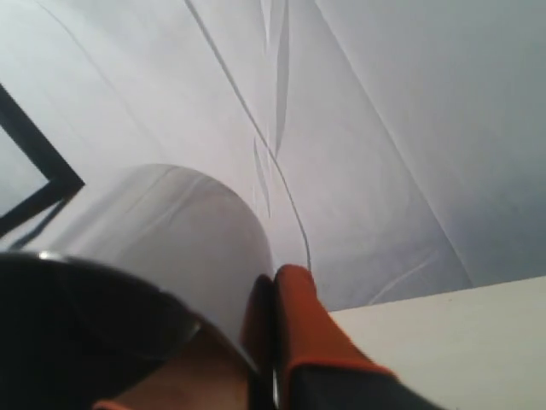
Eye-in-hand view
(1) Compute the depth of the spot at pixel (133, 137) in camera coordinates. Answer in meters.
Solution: It's 0.601m away.
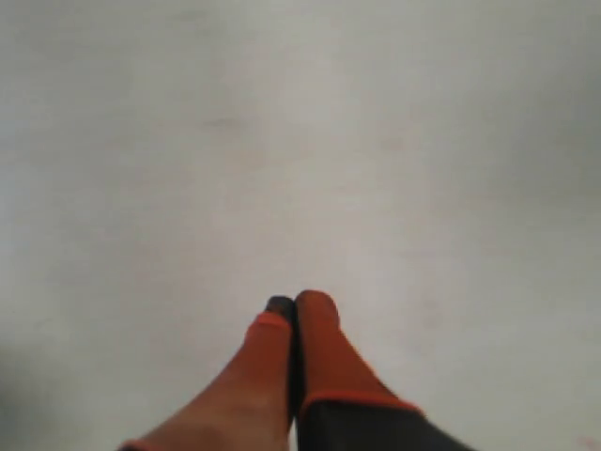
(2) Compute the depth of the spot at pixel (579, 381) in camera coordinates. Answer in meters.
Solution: It's 0.228m away.
